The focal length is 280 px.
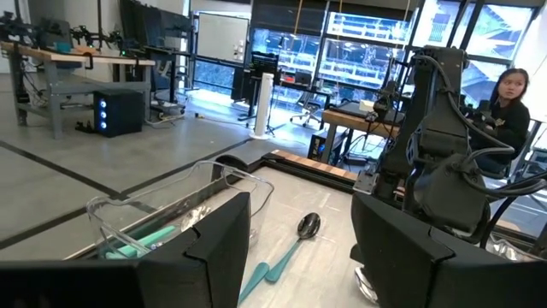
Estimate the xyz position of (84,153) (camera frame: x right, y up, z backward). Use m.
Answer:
(-1.802, 0.028, -2.573)

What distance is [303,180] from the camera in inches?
31.60

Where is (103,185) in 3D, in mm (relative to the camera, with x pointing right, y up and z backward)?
(-1325, -220, -2111)

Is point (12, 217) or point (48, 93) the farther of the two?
point (48, 93)

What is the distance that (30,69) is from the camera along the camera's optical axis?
2933mm

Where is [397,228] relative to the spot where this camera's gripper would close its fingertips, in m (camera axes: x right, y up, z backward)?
(0.022, 0.000, 0.036)

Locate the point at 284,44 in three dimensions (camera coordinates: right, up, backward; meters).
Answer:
(0.133, 1.885, -4.633)

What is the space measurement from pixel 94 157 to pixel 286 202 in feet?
8.236

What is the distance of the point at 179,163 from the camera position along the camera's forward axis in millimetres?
2689

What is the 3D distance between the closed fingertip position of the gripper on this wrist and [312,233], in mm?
447

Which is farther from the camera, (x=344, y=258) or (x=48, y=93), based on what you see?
(x=48, y=93)

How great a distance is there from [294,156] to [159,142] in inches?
102.46

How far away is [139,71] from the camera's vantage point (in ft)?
11.355

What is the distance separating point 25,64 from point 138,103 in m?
1.162

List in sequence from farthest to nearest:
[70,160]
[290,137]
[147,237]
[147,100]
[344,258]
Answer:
[290,137] > [147,100] > [70,160] > [344,258] > [147,237]

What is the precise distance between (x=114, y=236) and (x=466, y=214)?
411 millimetres

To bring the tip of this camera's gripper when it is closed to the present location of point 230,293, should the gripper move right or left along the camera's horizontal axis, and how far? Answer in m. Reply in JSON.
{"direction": "left", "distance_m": 0.023}

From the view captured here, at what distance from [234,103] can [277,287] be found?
505.2 cm

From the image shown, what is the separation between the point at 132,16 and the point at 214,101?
2.169 m

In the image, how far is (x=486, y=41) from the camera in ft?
12.399

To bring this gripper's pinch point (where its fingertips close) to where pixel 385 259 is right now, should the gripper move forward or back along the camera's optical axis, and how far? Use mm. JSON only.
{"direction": "back", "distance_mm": 30}

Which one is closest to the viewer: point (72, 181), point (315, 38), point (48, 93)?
point (72, 181)

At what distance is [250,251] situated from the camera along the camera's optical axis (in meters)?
0.477

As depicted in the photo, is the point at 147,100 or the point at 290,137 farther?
the point at 290,137

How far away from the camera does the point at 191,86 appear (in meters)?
5.383

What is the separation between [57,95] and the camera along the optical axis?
2.707 m

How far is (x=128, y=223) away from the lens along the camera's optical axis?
0.466 m
